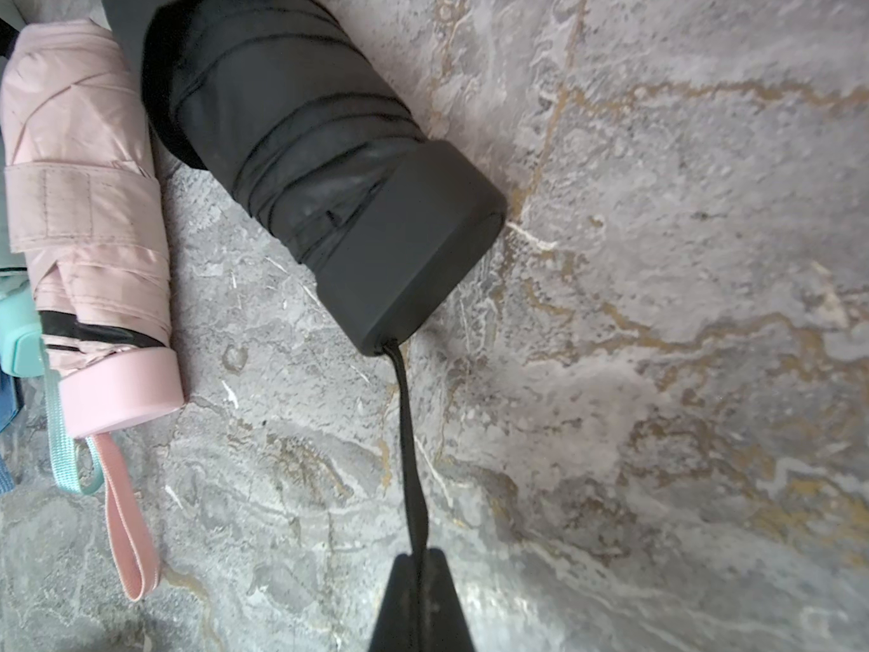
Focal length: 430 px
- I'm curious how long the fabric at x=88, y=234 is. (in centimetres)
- approximately 13.2 cm
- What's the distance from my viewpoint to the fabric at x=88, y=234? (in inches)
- approximately 6.5 in
